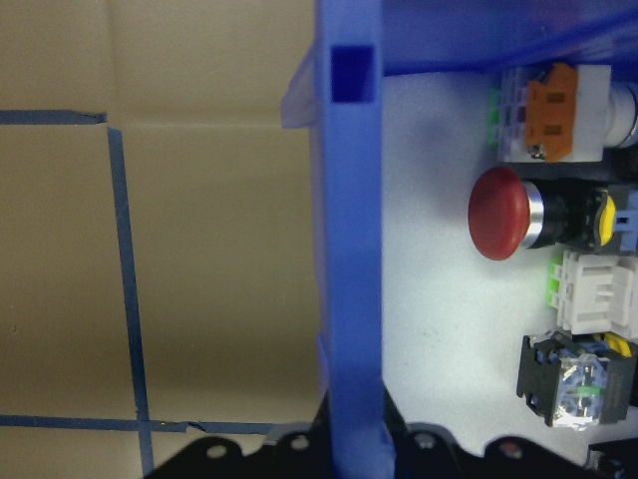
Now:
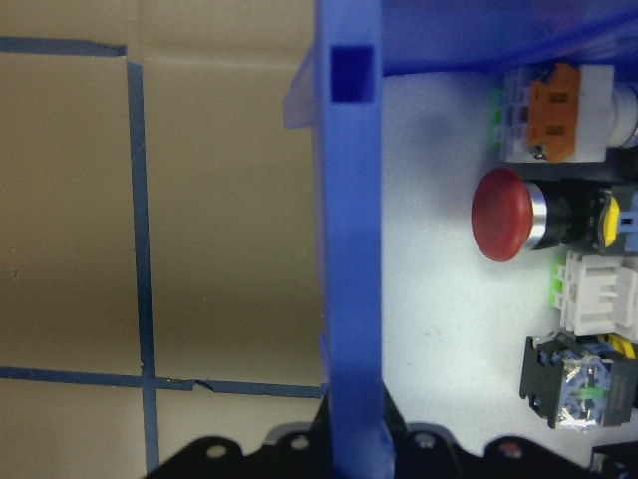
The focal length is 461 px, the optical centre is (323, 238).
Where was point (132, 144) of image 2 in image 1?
[116, 203]
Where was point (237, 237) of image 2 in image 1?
[220, 286]
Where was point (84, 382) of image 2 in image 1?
[83, 427]
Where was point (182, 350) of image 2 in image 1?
[174, 394]
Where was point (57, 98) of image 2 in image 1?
[44, 164]
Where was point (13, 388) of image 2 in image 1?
[17, 435]
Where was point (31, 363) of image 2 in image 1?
[33, 411]
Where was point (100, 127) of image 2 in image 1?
[85, 189]
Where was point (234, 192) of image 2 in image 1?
[215, 244]
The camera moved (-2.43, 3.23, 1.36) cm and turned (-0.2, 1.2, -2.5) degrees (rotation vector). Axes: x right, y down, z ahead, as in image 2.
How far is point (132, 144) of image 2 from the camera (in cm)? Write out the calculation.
Same point in image 1: (116, 203)
Lens distortion: small
With the camera's turn undone = (116, 203) rotated by (0.2, -1.2, 2.5) degrees = (106, 192)
Shift in y = 192 - 144 = 48 px
Pixels from centre = 192 - 238 = -46 px
Depth = (focal length * move down - pixels from centre * move ahead) / shift = (461 * 3.23 - (-46) * 1.36) / 48 = (1489.03 - (-62.56)) / 48 = 1551.59 / 48 = 32.3 cm
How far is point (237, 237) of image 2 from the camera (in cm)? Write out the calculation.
Same point in image 1: (220, 286)
Lens distortion: small
With the camera's turn undone = (220, 286) rotated by (0.2, -1.2, 2.5) degrees = (208, 280)
Shift in y = 280 - 237 = 43 px
Pixels from centre = 280 - 238 = 42 px
Depth = (focal length * move down - pixels from centre * move ahead) / shift = (461 * 3.23 - 42 * 1.36) / 43 = (1489.03 - 57.12) / 43 = 1431.91 / 43 = 33.3 cm
